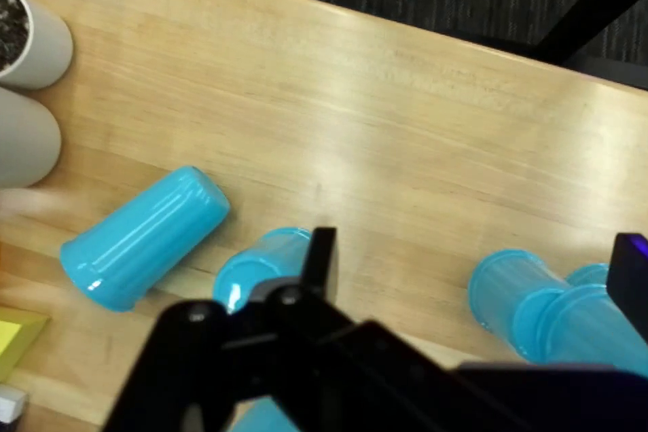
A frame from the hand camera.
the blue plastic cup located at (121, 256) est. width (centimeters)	6.3
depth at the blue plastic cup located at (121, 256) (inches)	15.1
